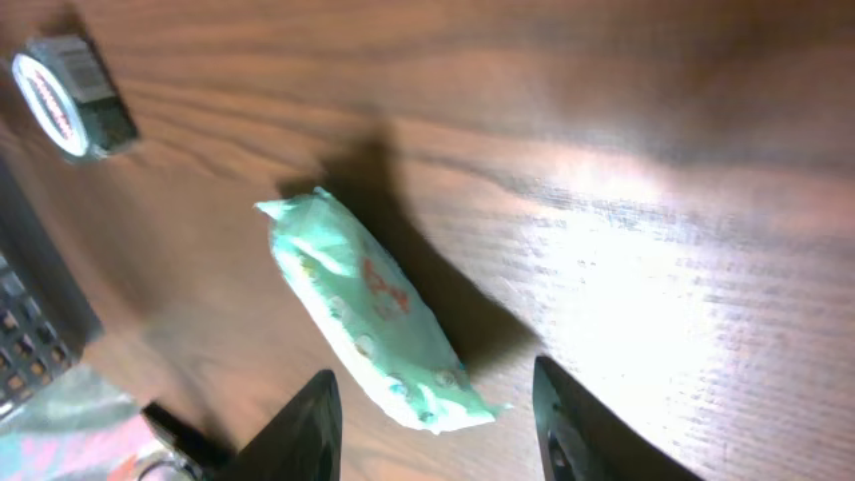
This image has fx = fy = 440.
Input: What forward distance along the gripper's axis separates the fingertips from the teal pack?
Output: The teal pack: 55 millimetres.
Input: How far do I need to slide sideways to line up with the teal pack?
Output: I'd say 18 millimetres to the left.
